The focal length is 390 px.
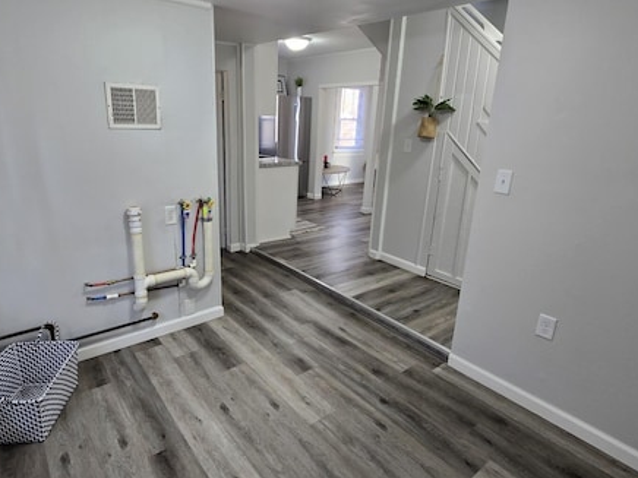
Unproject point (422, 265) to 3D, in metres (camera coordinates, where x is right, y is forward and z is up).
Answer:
(0.98, 3.95, -0.26)

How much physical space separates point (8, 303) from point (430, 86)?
3.55m

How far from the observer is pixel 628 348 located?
1891mm

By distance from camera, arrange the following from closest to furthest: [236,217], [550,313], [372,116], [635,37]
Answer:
[635,37]
[550,313]
[236,217]
[372,116]

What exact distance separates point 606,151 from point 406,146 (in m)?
2.13

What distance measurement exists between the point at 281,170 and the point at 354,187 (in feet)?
14.3

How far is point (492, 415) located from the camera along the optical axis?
2.18 metres

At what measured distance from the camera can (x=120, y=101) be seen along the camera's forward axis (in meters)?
2.14

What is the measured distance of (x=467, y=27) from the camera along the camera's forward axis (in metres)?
3.30

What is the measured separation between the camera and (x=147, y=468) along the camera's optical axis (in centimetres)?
166

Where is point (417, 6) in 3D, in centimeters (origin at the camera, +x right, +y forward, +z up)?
(59, 251, 144)

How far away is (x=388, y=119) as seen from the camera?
3965mm

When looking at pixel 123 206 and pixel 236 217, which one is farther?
pixel 236 217

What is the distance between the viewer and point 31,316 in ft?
6.86

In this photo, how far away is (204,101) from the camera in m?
2.47

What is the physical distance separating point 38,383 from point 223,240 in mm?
2589

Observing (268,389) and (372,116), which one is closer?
(268,389)

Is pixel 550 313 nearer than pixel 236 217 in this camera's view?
Yes

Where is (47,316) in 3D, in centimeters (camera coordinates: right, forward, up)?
(-158, 215, -45)

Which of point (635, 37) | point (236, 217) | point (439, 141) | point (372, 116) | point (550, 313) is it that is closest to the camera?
point (635, 37)

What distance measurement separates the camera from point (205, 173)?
2605mm

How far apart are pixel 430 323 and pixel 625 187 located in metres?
1.57

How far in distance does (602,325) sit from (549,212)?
1.85 feet
